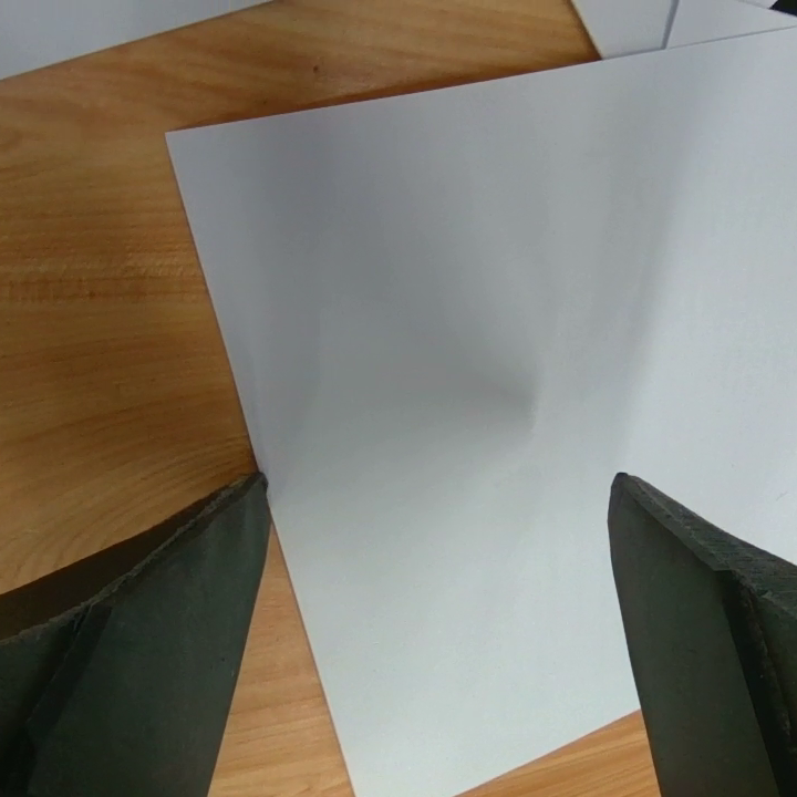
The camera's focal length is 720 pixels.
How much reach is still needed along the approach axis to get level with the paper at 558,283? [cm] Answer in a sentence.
The remaining forward travel before the fingers are even with the paper at 558,283 is 4.1 cm.
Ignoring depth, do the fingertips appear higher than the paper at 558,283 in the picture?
No.
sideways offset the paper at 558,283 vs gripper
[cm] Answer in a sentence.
The left/right gap between the gripper fingers and the paper at 558,283 measures 2.7 cm to the right.
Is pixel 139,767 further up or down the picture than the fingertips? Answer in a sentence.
Pixel 139,767 is further down in the picture.
